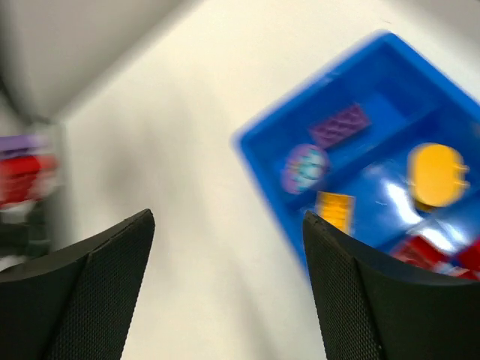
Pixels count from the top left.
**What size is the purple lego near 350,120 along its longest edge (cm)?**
The estimated length of the purple lego near 350,120 is 6.4 cm.

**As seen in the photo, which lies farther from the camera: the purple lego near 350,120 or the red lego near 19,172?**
In terms of distance to the camera, between the purple lego near 350,120 and the red lego near 19,172 the larger belongs to the purple lego.

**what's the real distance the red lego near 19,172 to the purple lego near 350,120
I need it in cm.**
The Euclidean distance from the red lego near 19,172 to the purple lego near 350,120 measures 33.1 cm.

